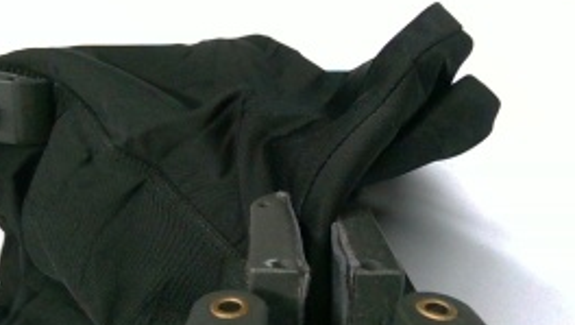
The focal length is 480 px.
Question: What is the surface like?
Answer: It is a plain white surface with a soft grey shadow on the right.

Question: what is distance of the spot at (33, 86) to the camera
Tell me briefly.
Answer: Around 6.3 inches.

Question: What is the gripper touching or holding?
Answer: Its fingers are at the black fabric, with part of it appearing to lie between them, but it isn't clear whether they are gripping it.

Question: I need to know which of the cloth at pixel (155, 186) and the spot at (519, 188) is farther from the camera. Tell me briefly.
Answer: It would be the spot at (519, 188).

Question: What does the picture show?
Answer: A crumpled piece of black fabric with visible seams lies on a white surface, with dark gripper fingers at the bottom of the view.

